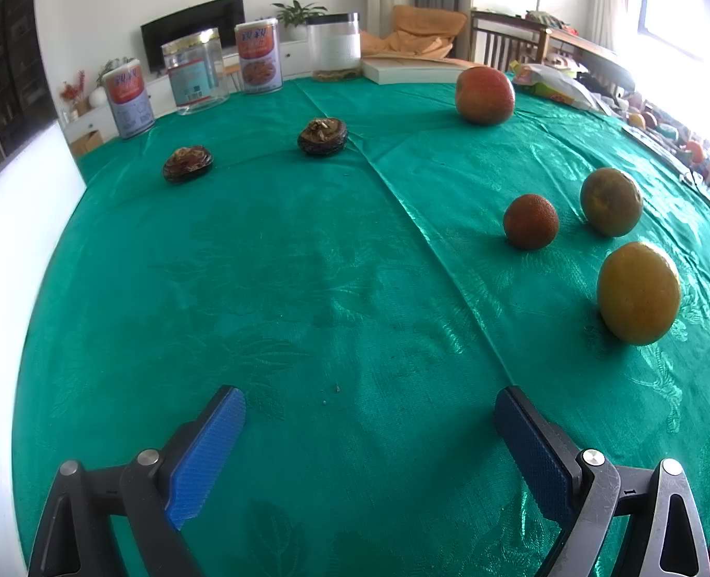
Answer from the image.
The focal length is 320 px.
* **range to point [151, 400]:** 0.114 m
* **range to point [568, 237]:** 0.170 m
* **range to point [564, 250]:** 0.162 m
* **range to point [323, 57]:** 0.398 m
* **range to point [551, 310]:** 0.136 m
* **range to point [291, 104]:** 0.350 m
